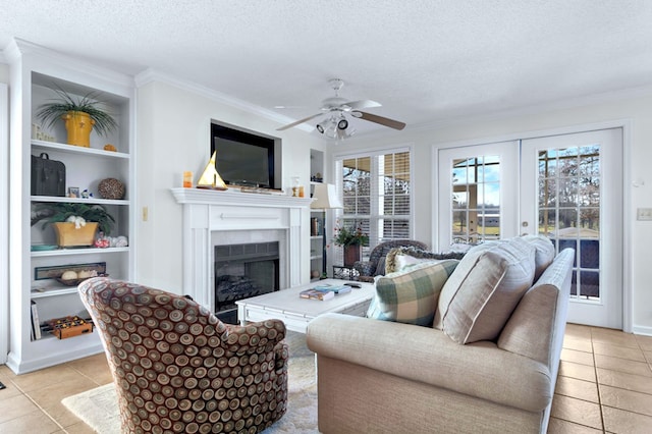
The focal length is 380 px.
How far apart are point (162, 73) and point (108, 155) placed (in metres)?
0.84

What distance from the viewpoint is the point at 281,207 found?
4352 mm

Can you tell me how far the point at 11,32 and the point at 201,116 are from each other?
4.72ft

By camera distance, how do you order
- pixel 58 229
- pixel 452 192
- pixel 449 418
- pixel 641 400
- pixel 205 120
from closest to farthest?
pixel 449 418 < pixel 641 400 < pixel 58 229 < pixel 205 120 < pixel 452 192

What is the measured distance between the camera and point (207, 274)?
355 centimetres

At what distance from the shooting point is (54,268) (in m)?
3.10

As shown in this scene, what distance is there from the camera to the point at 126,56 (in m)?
2.90

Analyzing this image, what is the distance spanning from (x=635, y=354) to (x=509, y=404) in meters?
2.61

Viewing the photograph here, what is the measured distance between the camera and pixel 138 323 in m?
1.50

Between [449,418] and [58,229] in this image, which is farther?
[58,229]

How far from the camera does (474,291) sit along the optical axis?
1.41 metres

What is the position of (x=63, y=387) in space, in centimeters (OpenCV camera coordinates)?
(-172, 112, 246)

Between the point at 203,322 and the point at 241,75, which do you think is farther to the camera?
the point at 241,75

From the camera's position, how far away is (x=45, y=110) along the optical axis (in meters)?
3.10

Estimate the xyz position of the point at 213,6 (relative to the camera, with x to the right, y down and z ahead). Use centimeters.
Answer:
(-66, -124, 221)

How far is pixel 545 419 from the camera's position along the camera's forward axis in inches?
53.8

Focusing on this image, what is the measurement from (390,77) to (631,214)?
265cm

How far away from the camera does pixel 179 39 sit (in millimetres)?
2602

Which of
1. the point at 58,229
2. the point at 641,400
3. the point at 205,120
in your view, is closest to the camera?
the point at 641,400

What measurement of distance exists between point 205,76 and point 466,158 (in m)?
3.09

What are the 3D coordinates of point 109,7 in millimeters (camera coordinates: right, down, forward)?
(-1277, -1235, 2217)

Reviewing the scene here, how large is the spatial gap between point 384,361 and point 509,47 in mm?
2392
